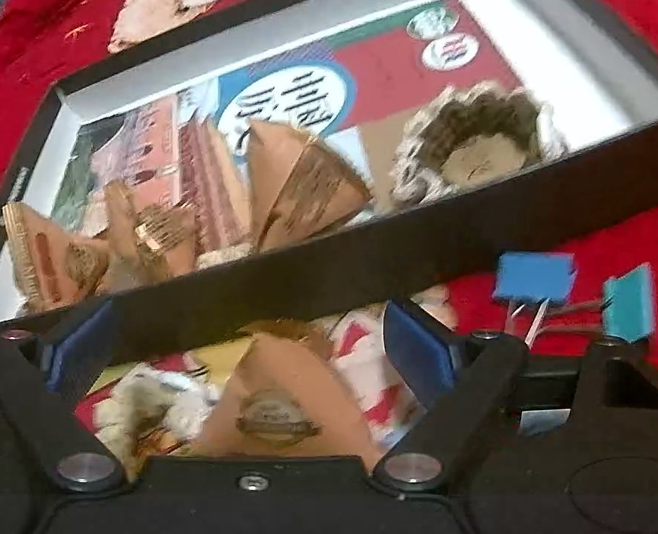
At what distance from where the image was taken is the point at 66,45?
48.9cm

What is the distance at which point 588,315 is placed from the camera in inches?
6.82

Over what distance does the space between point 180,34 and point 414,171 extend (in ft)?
0.69

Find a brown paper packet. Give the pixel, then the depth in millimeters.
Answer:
(278, 410), 147 millimeters

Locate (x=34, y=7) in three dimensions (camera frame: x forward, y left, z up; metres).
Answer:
(0.551, 0.354, 0.307)

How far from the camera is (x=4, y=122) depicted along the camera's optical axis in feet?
1.37

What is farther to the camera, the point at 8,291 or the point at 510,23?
the point at 510,23

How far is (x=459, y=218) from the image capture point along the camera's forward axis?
6.93 inches

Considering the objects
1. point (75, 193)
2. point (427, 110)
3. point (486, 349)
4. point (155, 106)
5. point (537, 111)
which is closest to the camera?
point (486, 349)

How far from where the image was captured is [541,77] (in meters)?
0.25

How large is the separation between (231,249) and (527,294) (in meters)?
0.12

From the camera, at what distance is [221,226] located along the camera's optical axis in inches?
9.85

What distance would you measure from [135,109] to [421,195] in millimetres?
224

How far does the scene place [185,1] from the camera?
471 mm

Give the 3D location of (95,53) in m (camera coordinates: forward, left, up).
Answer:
(0.455, 0.215, 0.195)

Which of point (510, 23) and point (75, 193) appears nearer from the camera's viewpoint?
point (510, 23)

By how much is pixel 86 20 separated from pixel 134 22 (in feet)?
0.28

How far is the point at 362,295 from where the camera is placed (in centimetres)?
19.9
